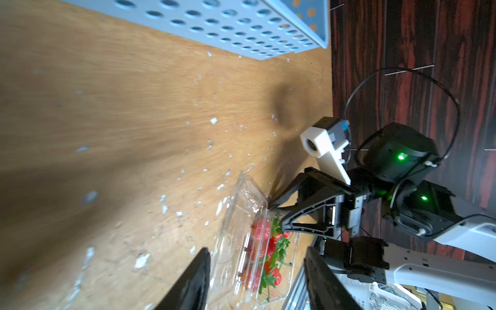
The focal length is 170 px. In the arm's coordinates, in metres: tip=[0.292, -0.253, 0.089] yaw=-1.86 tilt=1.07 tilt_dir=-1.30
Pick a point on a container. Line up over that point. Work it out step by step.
Container: pixel (240, 250)
Spot straight below the gripper: (169, 225)
Error right in the picture ~ 0.094 m
Error up in the picture ~ -0.057 m
Picture right, in the arm's axes = (cos(yaw), sin(yaw)) = (cos(-1.86), sin(-1.86)) = (-0.285, -0.958)
Picture up, in the arm's axes = (-sin(yaw), cos(yaw)) = (0.958, -0.285)
Move = error right * picture right + error up * picture up = 0.094 * (-0.285, -0.958) + (-0.057) * (0.958, -0.285) = (-0.081, -0.074) m
Target = tip + move = (0.292, -0.253) + (-0.081, -0.074) = (0.211, -0.327) m
Distance to move = sqrt((-0.081)**2 + (-0.074)**2) = 0.110 m
Lined up before moving (within 0.02 m)? 0.110 >= 0.02, so no
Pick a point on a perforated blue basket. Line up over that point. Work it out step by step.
Perforated blue basket: pixel (259, 29)
Spot straight below the gripper: (169, 225)
Error right in the picture ~ 0.034 m
Error up in the picture ~ 0.143 m
Picture right, in the arm's axes = (cos(yaw), sin(yaw)) = (cos(-1.86), sin(-1.86)) = (-0.285, -0.958)
Picture up, in the arm's axes = (-sin(yaw), cos(yaw)) = (0.958, -0.285)
Move = error right * picture right + error up * picture up = 0.034 * (-0.285, -0.958) + 0.143 * (0.958, -0.285) = (0.127, -0.073) m
Target = tip + move = (0.292, -0.253) + (0.127, -0.073) = (0.419, -0.326) m
Distance to move = sqrt(0.127**2 + (-0.073)**2) = 0.146 m
Lined up before moving (within 0.02 m)? 0.146 >= 0.02, so no
